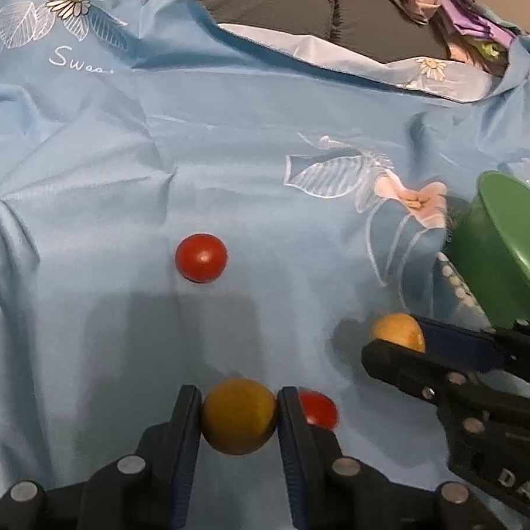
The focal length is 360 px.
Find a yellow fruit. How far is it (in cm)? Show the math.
Position in the image: (237, 407)
Edges: (238, 378), (238, 455)
Apparent size = 455 - 378 = 77 px
Actual size ~ 2.4 cm
Depth = focal length * actual size / apparent size = 360 * 2.4 / 77 = 11.2 cm
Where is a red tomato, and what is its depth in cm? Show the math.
Position in the image: (201, 256)
Edges: (175, 258), (227, 258)
Apparent size = 227 - 175 = 52 px
Actual size ~ 2.9 cm
Depth = focal length * actual size / apparent size = 360 * 2.9 / 52 = 20.1 cm
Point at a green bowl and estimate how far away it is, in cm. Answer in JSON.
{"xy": [507, 224], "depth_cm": 29.4}
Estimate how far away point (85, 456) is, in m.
0.136
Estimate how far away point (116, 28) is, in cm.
29.8
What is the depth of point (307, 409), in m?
0.154
